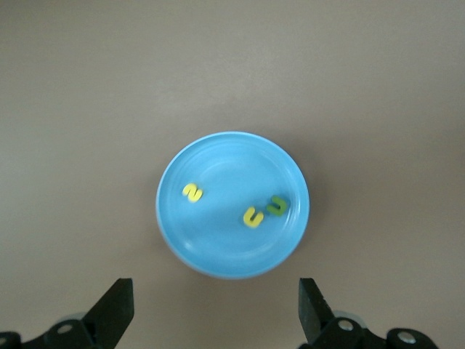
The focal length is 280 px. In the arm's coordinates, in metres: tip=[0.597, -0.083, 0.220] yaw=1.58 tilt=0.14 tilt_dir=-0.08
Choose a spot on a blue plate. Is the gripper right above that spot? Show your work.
Blue plate: pixel (240, 169)
Going straight down, the gripper lands at: (229, 186)
Error right in the image: about 0.015 m
Error up in the image: about 0.024 m
Image right, in the arm's axes = (cos(yaw), sin(yaw)) = (cos(1.58), sin(1.58)) = (-0.009, 1.000)
Image up, in the arm's axes = (-sin(yaw), cos(yaw)) = (-1.000, -0.009)
Move = error right * image right + error up * image up = 0.015 * (-0.009, 1.000) + 0.024 * (-1.000, -0.009) = (-0.024, 0.015) m
Target = tip + move = (0.597, -0.083) + (-0.024, 0.015) = (0.573, -0.068) m
Length of the move = sqrt((-0.024)^2 + 0.015^2) = 0.028 m
Lined up (within 0.02 m)? 0.028 >= 0.02, so no
